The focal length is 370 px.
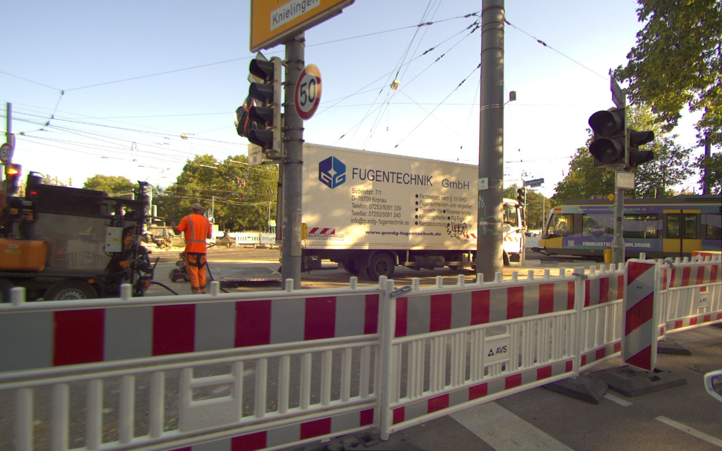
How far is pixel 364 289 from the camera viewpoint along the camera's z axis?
850 centimetres

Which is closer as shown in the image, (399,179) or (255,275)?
(255,275)

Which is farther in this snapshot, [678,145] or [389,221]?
[678,145]

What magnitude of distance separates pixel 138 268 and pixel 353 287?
4.38 metres

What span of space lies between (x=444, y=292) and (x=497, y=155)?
400cm

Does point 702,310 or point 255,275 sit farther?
point 255,275

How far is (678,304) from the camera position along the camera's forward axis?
505 cm

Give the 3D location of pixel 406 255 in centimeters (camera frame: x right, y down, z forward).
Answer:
(127, 78, 1096)

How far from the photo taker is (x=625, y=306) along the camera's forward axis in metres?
3.74

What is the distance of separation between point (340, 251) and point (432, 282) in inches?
105

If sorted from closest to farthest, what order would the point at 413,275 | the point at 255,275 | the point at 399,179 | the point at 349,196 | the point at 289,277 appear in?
1. the point at 289,277
2. the point at 255,275
3. the point at 349,196
4. the point at 399,179
5. the point at 413,275

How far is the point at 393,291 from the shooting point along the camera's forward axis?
26.1ft

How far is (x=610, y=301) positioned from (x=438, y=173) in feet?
24.2

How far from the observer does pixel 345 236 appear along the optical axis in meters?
9.60

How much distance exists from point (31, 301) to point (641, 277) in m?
8.95

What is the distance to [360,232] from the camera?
979 cm

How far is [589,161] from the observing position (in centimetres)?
534

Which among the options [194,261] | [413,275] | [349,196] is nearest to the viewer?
[194,261]

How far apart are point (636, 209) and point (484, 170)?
15.1m

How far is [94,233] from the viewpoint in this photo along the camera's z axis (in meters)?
5.83

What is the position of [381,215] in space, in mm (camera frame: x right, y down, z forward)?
(488, -341, 10061)

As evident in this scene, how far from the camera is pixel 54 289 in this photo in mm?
5344

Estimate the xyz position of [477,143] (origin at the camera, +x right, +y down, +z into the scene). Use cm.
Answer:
(302, -218, 988)
